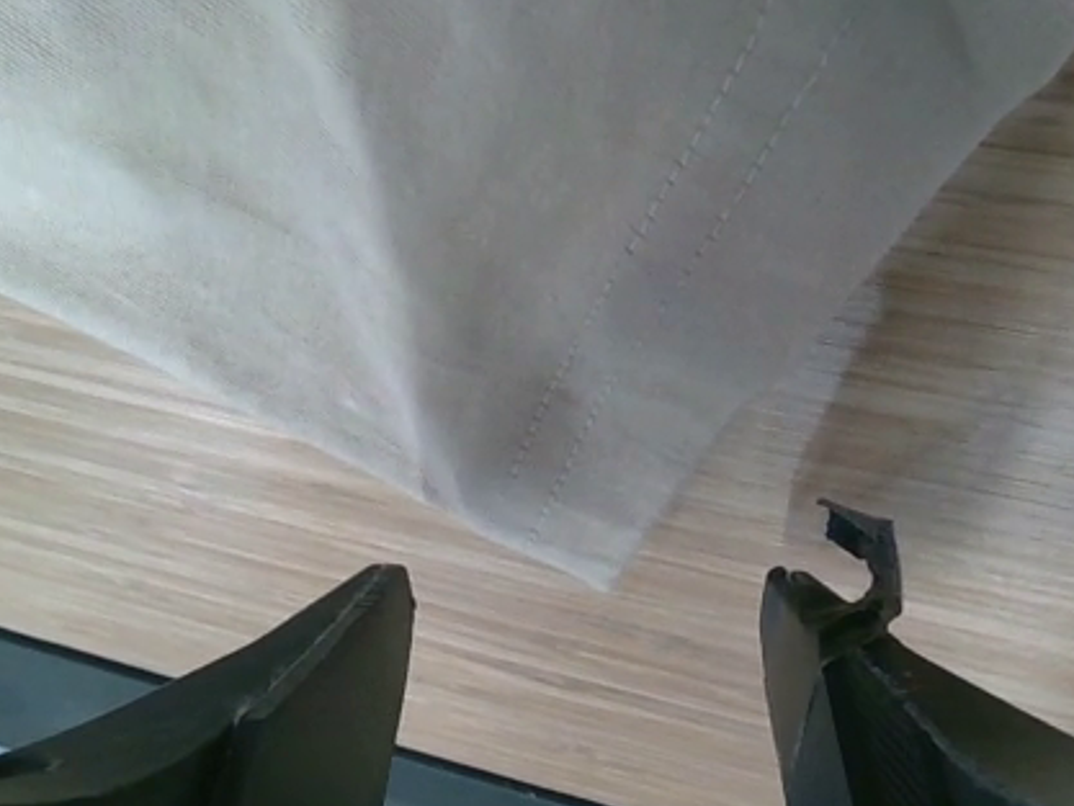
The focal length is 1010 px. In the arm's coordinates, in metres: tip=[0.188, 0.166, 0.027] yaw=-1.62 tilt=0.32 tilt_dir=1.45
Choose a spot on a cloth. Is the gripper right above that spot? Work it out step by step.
Cloth: pixel (480, 160)
Spot straight below the gripper: (594, 560)
Offset right in the picture ≈ -0.018 m
Offset up in the picture ≈ 0.059 m
Picture right, in the arm's axes = (cos(yaw), sin(yaw)) = (cos(-1.62), sin(-1.62)) = (-0.049, -0.999)
Picture up, in the arm's axes = (-sin(yaw), cos(yaw)) = (0.999, -0.049)
Move = offset right · picture right + offset up · picture up = -0.018 · (-0.049, -0.999) + 0.059 · (0.999, -0.049) = (0.060, 0.015) m
Target = tip + move = (0.188, 0.166) + (0.060, 0.015) = (0.248, 0.181) m
Length of the move = √(0.060² + 0.015²) = 0.062 m
Lined up (within 0.02 m)? 0.062 ≥ 0.02, so no
